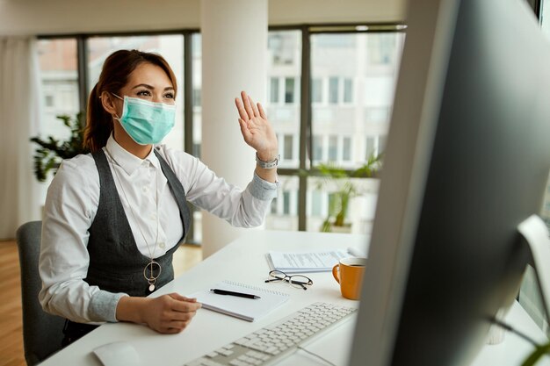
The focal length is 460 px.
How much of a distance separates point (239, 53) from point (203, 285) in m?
2.61

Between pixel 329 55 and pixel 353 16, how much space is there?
0.47 meters

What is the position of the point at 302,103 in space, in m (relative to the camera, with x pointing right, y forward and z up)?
(0.28, 4.57, 0.80)

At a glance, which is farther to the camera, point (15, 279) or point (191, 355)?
point (15, 279)

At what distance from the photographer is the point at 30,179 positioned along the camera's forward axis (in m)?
5.30

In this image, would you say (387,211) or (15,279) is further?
(15,279)

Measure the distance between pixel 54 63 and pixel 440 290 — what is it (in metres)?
5.88

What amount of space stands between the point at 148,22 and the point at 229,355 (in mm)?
4456

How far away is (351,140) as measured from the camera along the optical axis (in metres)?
4.61

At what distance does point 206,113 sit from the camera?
3.64 m

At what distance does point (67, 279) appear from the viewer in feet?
3.69

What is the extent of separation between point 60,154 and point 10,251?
130 cm

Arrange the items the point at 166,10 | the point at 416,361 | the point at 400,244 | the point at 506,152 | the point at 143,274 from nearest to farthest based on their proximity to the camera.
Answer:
the point at 400,244, the point at 416,361, the point at 506,152, the point at 143,274, the point at 166,10

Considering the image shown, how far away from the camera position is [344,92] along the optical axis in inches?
179

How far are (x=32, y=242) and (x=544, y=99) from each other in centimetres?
128

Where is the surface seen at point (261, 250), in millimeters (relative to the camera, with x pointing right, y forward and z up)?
(-49, 1652, -245)

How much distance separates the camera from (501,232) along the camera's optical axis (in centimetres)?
47

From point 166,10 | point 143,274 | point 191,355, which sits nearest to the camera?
point 191,355

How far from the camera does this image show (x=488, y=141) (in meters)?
0.39

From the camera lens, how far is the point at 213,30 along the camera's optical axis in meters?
3.52

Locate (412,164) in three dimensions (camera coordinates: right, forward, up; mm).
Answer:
(92, 305, 12)

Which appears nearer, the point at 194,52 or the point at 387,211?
the point at 387,211

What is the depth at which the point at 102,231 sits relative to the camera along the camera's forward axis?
4.32 feet
